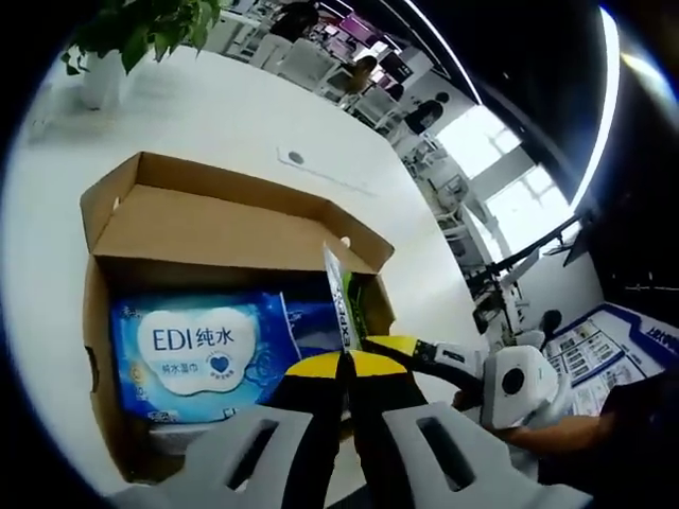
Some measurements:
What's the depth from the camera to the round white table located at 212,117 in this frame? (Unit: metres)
It's about 0.332 m away.
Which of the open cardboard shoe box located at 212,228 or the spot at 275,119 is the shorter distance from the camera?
The open cardboard shoe box located at 212,228, by the look of it.
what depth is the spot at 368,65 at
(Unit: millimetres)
Looks like 1806 mm.
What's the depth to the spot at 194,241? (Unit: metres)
0.155 m, roughly.
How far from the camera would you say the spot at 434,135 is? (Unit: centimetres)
It's roughly 500.5 cm from the lens.
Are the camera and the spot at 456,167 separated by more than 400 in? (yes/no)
no
